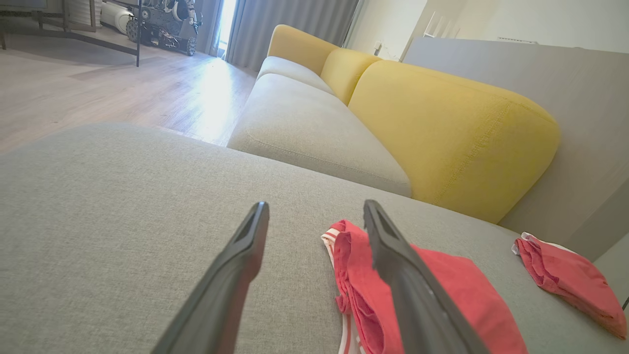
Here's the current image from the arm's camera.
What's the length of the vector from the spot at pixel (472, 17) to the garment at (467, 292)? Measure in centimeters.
Roughly 190cm in a straight line.

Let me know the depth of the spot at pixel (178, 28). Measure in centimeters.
I'd estimate 258cm.

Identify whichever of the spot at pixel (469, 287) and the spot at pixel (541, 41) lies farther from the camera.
The spot at pixel (541, 41) sits farther back.

